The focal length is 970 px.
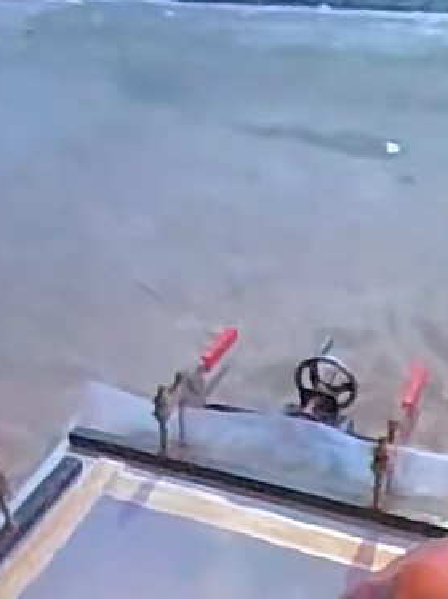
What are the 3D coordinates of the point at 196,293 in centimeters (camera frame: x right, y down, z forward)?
(-5.5, -1.0, 191.6)

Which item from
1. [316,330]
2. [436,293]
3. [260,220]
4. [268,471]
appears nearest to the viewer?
[268,471]

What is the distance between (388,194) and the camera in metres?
2.339

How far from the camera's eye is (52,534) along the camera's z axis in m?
1.214

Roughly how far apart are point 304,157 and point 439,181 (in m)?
0.349

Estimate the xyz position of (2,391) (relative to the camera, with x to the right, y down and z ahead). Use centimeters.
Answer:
(-39.4, 16.3, 171.2)

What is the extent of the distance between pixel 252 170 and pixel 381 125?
0.378 metres

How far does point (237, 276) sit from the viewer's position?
6.307ft

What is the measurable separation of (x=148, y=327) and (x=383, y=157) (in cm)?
89.1

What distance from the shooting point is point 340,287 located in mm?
1922

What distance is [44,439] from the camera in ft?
5.294

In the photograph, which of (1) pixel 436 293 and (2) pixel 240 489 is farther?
(1) pixel 436 293

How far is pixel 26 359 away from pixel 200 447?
614 millimetres

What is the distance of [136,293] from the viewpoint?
1.953 m

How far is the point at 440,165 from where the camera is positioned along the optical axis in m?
2.432

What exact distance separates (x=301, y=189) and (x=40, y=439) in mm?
1026

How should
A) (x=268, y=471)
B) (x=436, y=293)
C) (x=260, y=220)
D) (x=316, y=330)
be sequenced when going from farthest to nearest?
1. (x=260, y=220)
2. (x=436, y=293)
3. (x=316, y=330)
4. (x=268, y=471)

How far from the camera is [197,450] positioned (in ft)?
4.206

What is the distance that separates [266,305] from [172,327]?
0.613 feet

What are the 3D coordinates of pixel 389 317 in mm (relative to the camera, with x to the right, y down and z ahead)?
(309, 36, 1832)

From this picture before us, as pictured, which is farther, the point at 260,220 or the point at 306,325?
the point at 260,220

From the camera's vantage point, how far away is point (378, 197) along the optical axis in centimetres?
233.2

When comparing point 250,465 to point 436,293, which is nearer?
point 250,465
